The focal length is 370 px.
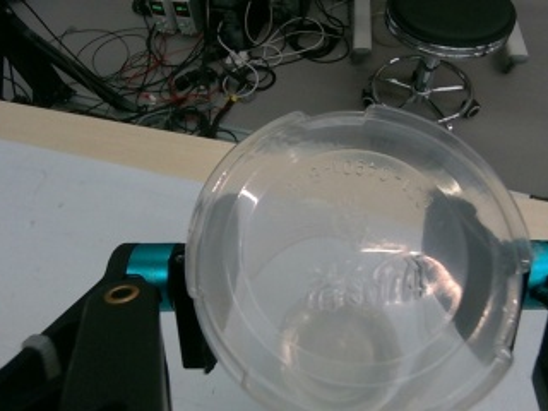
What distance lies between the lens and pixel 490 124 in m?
1.241

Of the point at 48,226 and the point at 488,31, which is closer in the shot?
the point at 48,226

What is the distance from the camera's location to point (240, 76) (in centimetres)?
144.5

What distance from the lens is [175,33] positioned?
1.623 metres

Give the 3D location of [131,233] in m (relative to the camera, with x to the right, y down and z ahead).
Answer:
(-0.145, 0.029, 0.386)

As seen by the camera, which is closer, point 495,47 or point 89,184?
point 89,184

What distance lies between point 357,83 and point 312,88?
0.564ft

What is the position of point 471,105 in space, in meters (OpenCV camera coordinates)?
(0.677, -0.342, 1.232)

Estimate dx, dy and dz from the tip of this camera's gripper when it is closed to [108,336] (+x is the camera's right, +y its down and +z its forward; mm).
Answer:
(-41, 15, -51)

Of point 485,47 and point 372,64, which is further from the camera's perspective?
point 372,64

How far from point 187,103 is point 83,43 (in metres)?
0.659

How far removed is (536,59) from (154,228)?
164.0 cm

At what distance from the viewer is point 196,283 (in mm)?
79

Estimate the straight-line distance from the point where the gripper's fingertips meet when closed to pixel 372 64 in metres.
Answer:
1.505

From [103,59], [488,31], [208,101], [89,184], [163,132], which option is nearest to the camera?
[89,184]

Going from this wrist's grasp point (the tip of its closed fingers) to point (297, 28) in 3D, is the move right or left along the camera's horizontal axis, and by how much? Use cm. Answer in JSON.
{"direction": "right", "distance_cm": 8.6}

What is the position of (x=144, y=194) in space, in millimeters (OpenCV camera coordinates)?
(-139, -12, 410)

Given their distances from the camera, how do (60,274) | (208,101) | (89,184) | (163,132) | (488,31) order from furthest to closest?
1. (208,101)
2. (488,31)
3. (163,132)
4. (89,184)
5. (60,274)

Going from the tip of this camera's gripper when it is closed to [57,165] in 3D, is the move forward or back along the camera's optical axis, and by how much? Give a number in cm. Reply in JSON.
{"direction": "forward", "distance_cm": 33.0}

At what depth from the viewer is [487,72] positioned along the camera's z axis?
136.9 centimetres

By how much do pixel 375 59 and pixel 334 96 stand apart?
0.905ft

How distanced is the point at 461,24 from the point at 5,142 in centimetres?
94.5

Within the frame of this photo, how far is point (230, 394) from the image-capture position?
0.300 metres

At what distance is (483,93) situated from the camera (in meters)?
1.316

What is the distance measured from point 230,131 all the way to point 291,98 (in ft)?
0.873

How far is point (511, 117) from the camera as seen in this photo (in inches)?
49.24

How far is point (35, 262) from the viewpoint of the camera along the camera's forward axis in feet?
1.239
